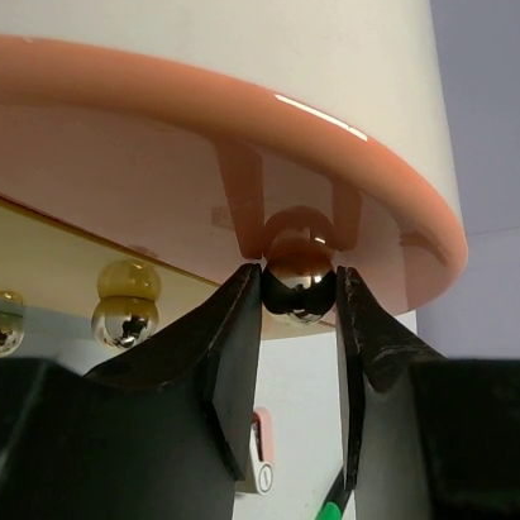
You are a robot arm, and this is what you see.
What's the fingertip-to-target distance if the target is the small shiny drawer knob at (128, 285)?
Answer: 63 mm
